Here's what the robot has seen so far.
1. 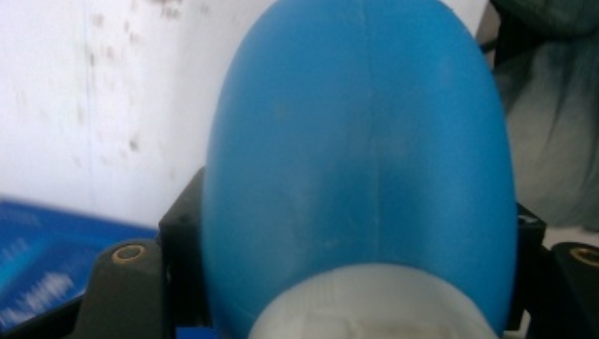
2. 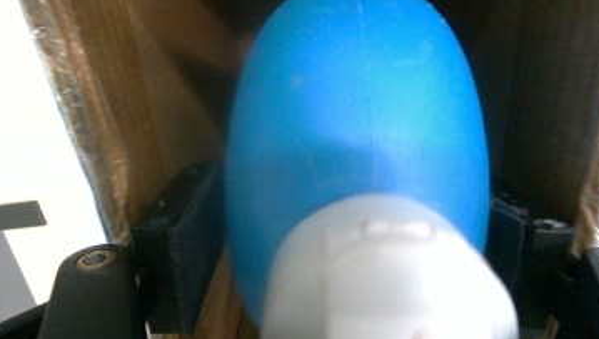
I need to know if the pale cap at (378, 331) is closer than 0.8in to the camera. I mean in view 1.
no
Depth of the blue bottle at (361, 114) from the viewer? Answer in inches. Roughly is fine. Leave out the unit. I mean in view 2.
3
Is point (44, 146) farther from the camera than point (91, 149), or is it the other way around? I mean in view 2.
point (44, 146)
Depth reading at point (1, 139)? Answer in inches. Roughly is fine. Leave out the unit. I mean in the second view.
10
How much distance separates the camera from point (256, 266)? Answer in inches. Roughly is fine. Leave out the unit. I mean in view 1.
3
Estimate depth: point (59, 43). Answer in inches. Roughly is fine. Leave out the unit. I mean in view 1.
11
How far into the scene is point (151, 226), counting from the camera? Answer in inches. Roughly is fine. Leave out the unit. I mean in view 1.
14
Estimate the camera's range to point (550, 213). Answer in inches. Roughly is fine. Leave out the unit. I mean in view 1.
17
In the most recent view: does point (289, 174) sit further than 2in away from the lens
yes
